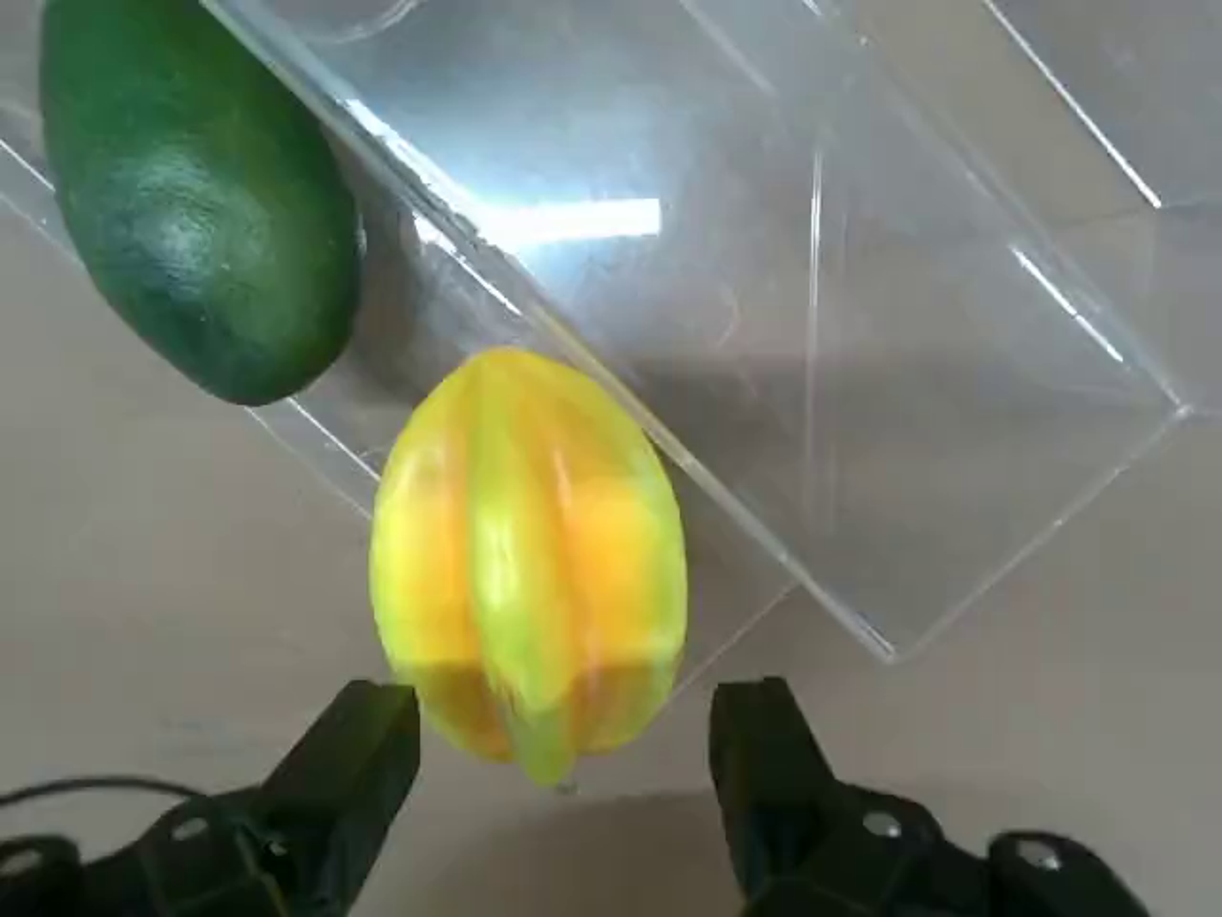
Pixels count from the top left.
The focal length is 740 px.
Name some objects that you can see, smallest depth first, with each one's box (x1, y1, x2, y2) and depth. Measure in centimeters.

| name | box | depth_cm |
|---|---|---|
| green avocado | [40, 0, 361, 405] | 14.2 |
| yellow star fruit | [370, 348, 687, 785] | 14.8 |
| clear plastic container | [985, 0, 1222, 208] | 21.4 |
| clear plastic container | [206, 0, 1186, 669] | 23.3 |

